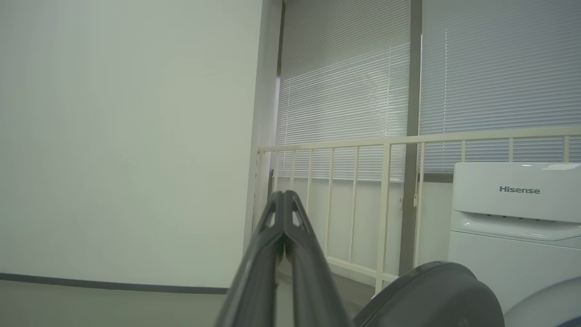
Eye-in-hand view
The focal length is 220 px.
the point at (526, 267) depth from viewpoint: 335 millimeters
